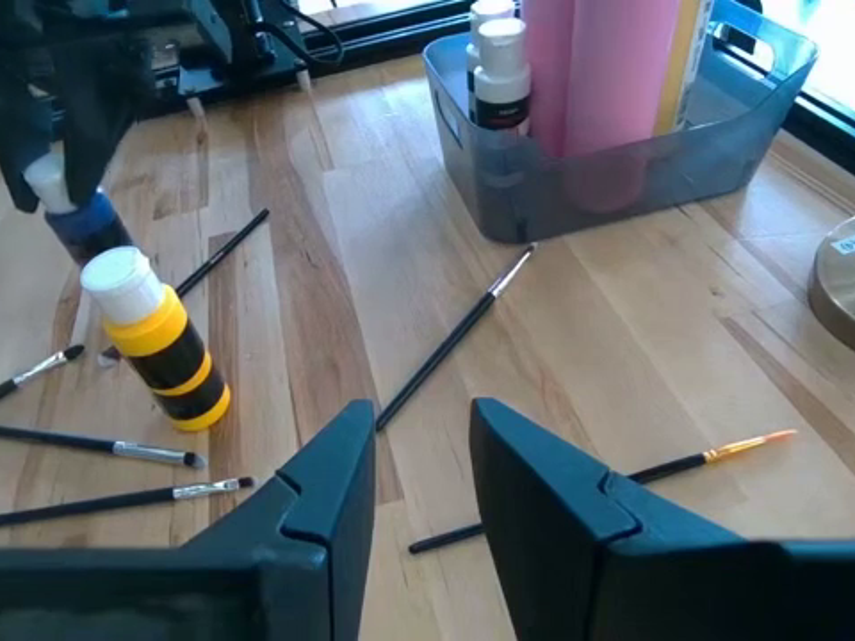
side offset from the gripper to the yellow striped bottle at (x=148, y=328): left: 10.8 centimetres
required lateral move for the thin brush at (x=164, y=495): left
the white cap at (x=122, y=283) side relative to gripper (left/right): left
lateral correction for the pink bottle at (x=549, y=125): right
wrist cam up-down from the gripper's centerline to the pink bottle at (x=549, y=125): up: 4.4 centimetres
